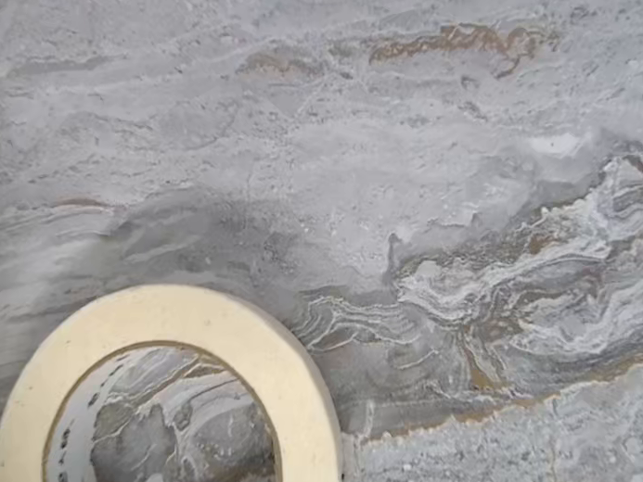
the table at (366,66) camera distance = 0.252 meters
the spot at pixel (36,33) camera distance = 0.262 meters
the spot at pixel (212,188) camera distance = 0.247 meters
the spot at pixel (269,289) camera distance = 0.241 meters
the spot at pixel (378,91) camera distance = 0.250 meters
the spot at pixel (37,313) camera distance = 0.244 meters
